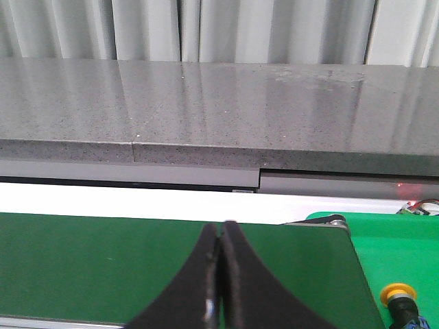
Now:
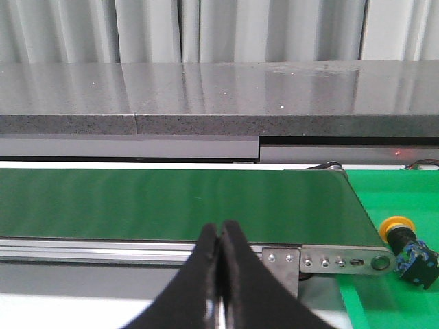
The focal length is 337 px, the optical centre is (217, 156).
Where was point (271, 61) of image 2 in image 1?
[273, 62]
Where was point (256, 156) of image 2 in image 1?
[256, 185]
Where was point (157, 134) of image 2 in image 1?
[155, 162]
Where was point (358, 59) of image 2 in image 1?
[364, 61]
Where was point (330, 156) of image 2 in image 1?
[331, 188]
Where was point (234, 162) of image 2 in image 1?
[234, 191]
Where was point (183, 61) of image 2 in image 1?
[182, 59]
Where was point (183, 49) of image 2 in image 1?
[182, 45]
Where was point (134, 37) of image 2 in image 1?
[131, 32]
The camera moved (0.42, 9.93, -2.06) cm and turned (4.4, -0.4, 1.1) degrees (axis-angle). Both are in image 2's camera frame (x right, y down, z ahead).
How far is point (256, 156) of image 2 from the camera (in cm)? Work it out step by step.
Same point in image 1: (256, 185)
Lens distortion: small
Without the rotation = (256, 185) rotated by (-4.4, 0.4, -1.1) degrees = (260, 211)
Disparity in y = 211 - 156 = 55 px
Pixels from centre = 211 - 156 = 55 px
Depth = (focal length * move down - pixels from centre * move ahead) / disparity = (337 * 9.93 - 55 * (-2.06)) / 55 = (3346.41 - (-113.3)) / 55 = 3459.71 / 55 = 62.9 cm
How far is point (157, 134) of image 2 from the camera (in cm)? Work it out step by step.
Same point in image 1: (155, 162)
Lens distortion: small
Without the rotation = (155, 162) rotated by (-4.4, 0.4, -1.1) degrees = (158, 189)
Disparity in y = 189 - 134 = 55 px
Pixels from centre = 189 - 156 = 33 px
Depth = (focal length * move down - pixels from centre * move ahead) / disparity = (337 * 9.93 - 33 * (-2.06)) / 55 = (3346.41 - (-67.98)) / 55 = 3414.39 / 55 = 62.1 cm
